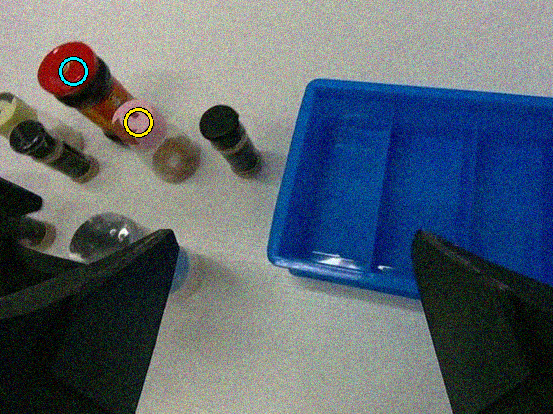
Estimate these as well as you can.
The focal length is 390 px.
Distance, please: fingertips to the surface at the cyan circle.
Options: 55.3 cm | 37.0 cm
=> 37.0 cm
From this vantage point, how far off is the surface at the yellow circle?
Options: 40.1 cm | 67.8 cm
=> 40.1 cm
